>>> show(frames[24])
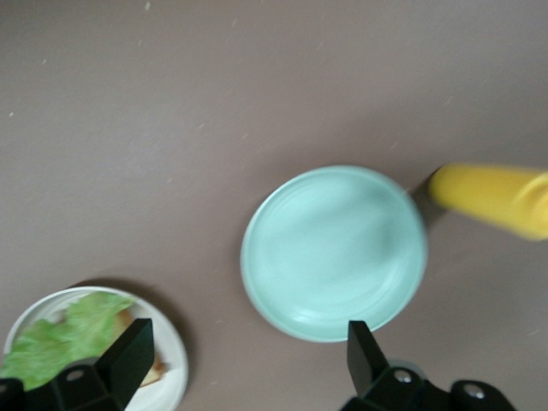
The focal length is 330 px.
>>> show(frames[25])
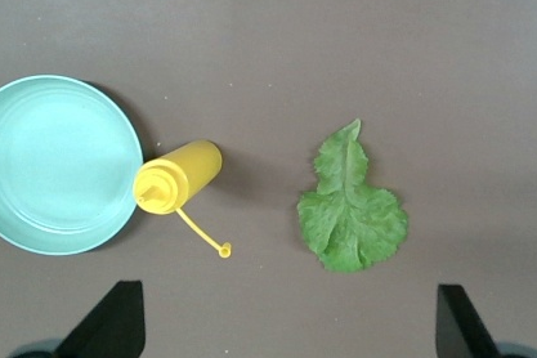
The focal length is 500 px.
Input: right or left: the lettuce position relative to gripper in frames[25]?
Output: right
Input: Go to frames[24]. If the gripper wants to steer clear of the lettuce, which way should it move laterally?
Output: right
